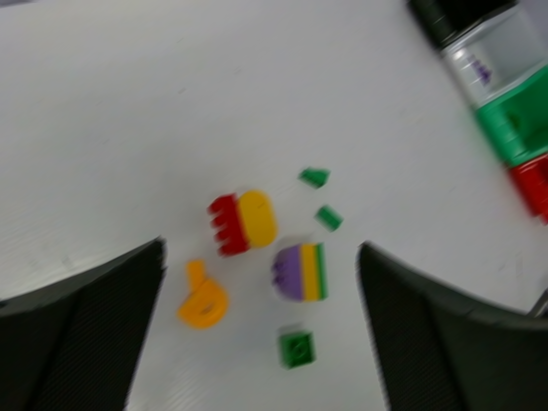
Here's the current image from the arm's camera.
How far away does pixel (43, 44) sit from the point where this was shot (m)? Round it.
0.35 m

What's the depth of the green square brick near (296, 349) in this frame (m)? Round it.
0.37 m

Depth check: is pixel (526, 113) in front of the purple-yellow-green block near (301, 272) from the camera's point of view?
no

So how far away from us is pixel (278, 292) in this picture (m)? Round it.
0.39 m

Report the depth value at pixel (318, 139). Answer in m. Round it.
0.46 m

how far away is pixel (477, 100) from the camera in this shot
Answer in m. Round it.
0.58 m

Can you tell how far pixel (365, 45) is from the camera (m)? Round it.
0.54 m

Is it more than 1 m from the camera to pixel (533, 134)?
no

